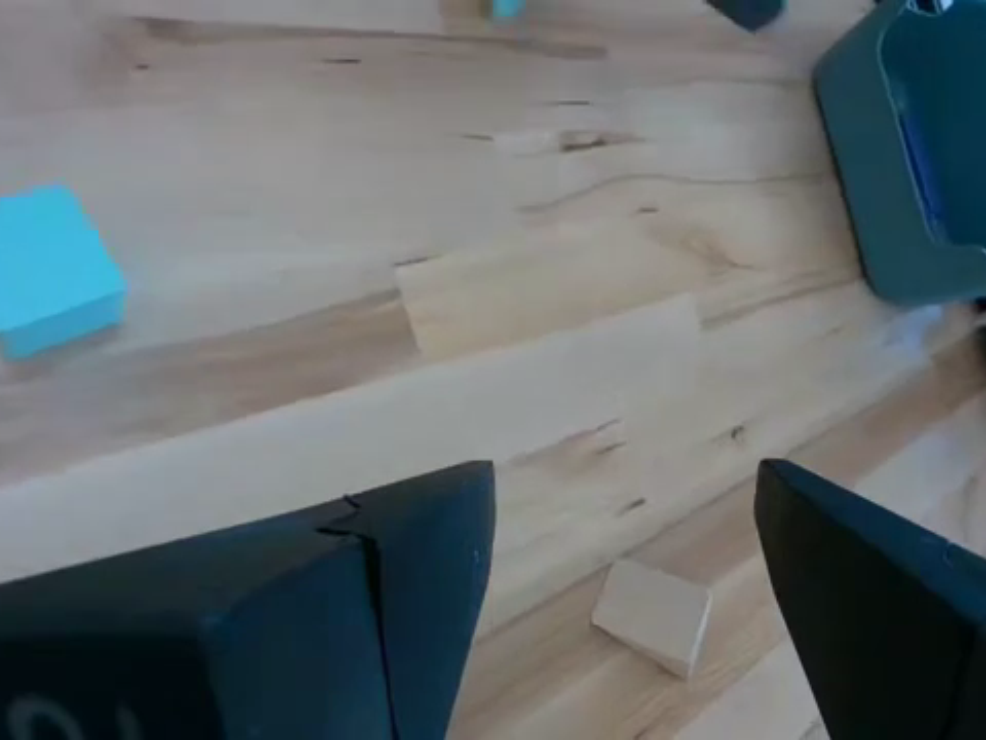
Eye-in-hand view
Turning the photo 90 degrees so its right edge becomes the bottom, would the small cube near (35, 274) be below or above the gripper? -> above
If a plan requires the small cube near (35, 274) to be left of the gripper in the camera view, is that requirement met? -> yes
